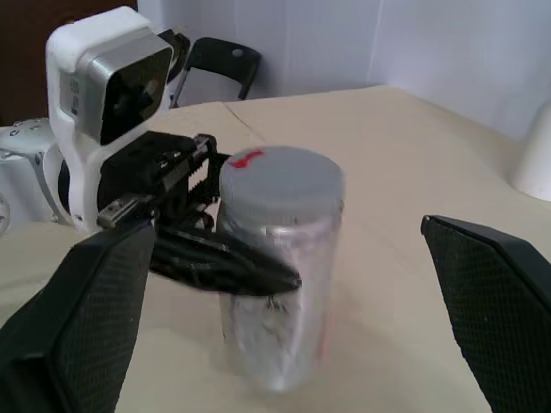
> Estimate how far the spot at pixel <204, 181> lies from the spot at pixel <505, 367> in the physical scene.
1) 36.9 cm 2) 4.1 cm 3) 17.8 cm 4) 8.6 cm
3
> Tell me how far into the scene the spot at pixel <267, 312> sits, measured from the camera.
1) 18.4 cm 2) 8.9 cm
1
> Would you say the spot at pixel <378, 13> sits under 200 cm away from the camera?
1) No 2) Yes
2
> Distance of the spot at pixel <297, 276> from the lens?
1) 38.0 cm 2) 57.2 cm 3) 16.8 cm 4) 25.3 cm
3
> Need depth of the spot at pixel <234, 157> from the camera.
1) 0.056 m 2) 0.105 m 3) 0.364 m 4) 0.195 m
4
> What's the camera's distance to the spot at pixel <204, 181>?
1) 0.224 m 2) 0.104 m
1
